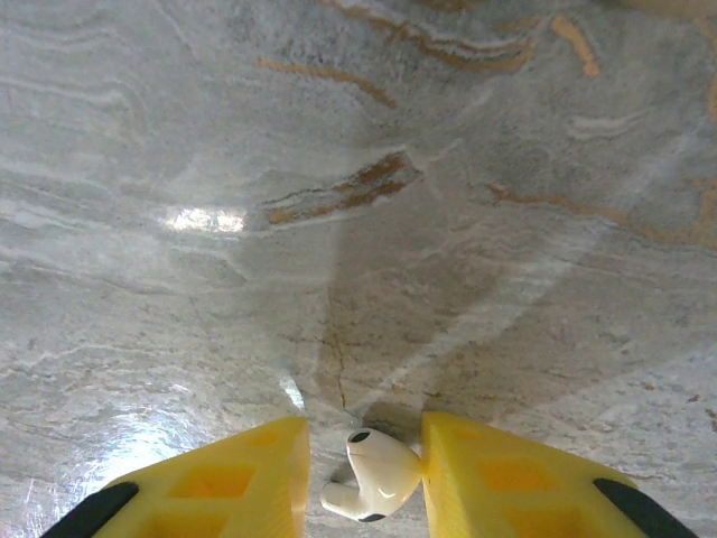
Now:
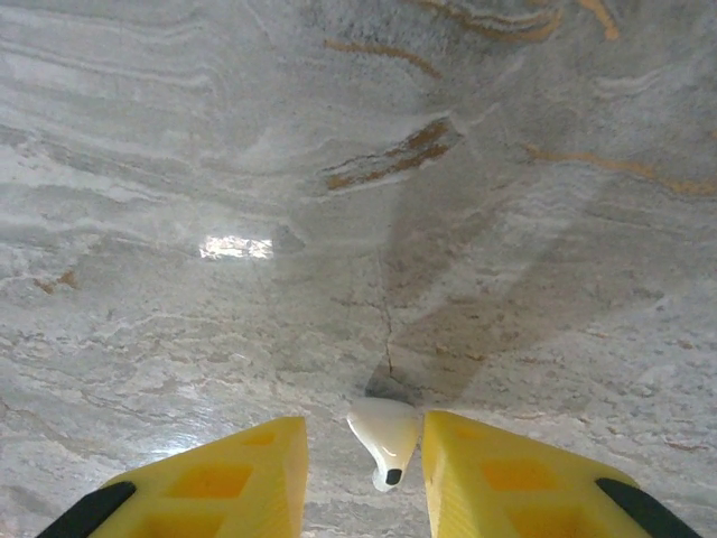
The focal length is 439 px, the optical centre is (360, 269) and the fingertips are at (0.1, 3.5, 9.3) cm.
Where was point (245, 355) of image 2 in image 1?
[187, 387]
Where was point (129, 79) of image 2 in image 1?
[23, 90]
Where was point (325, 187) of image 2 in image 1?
[266, 221]
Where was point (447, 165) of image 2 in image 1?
[403, 203]
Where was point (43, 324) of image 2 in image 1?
out of view
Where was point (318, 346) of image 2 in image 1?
[266, 380]
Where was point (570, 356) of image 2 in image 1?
[531, 395]
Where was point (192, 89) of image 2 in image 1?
[102, 106]
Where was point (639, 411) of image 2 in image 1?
[597, 445]
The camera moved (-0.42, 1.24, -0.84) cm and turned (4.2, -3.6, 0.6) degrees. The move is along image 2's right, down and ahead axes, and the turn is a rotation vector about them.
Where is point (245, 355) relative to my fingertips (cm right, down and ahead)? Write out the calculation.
In image 1: (187, 387)
Lens distortion: small
With the camera's turn undone = (187, 387) rotated by (-4.2, 3.6, -0.6) degrees = (216, 421)
Parallax in y = 421 − 355 = 66 px
Pixels from centre = 421 − 269 = 152 px
Depth = (focal length × move down − pixels from centre × move ahead) ÷ parallax = (439 × 1.24 − 152 × (-0.84)) ÷ 66 = (544.36 − (-127.68)) ÷ 66 = 672.04 ÷ 66 = 10.2 cm
Right of the camera = (x − centre x) × depth ÷ focal length = (245 − 360) × 10.2 ÷ 439 = -2.7 cm
Down from the camera = (y − centre y) × depth ÷ focal length = (355 − 269) × 10.2 ÷ 439 = 2.0 cm
Offset = (right, down, depth) − fingertips = (-2.7, 2.0, 10.2) − (0.1, 3.5, 9.3) = (-2.8, -1.5, 0.9) cm
Between the fingers? maybe
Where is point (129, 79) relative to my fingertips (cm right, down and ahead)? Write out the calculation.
In image 1: (23, 90)
Lens distortion: small
With the camera's turn undone = (23, 90) rotated by (-4.2, 3.6, -0.6) degrees = (71, 136)
Parallax in x = 71 − 129 = -58 px
Pixels from centre = 71 − 360 = -289 px
Depth = (focal length × move right − pixels from centre × move ahead) ÷ parallax = (439 × (-0.42) − (-289) × (-0.84)) ÷ (-58) = (-184.38 − 242.76) ÷ (-58) = -427.14 ÷ (-58) = 7.4 cm
Right of the camera = (x − centre x) × depth ÷ focal length = (129 − 360) × 7.4 ÷ 439 = -3.9 cm
Down from the camera = (y − centre y) × depth ÷ focal length = (79 − 269) × 7.4 ÷ 439 = -3.2 cm
Offset = (right, down, depth) − fingertips = (-3.9, -3.2, 7.4) − (0.1, 3.5, 9.3) = (-4.0, -6.7, -1.9) cm
Between the fingers? no
